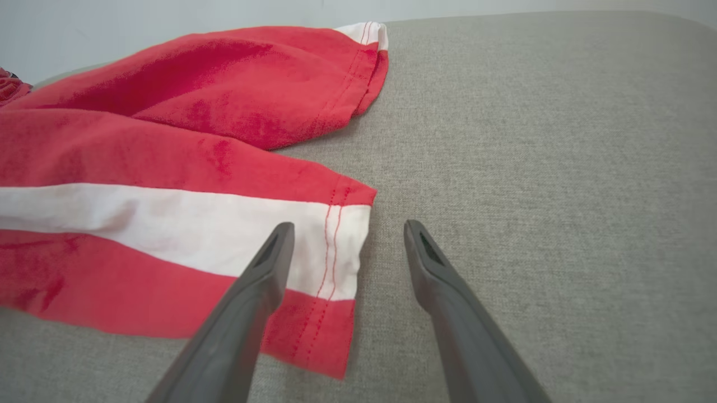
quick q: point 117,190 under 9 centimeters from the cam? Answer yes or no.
no
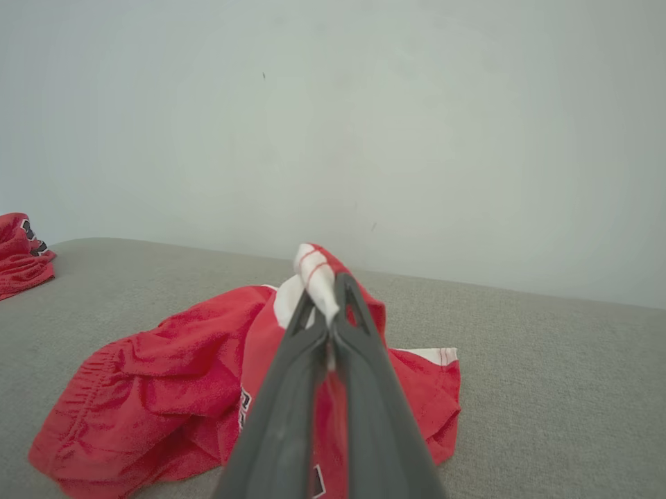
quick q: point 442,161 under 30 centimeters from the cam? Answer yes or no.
no
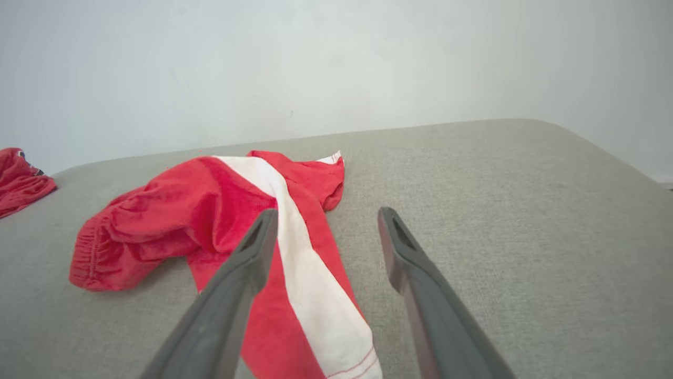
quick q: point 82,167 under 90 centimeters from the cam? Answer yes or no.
yes
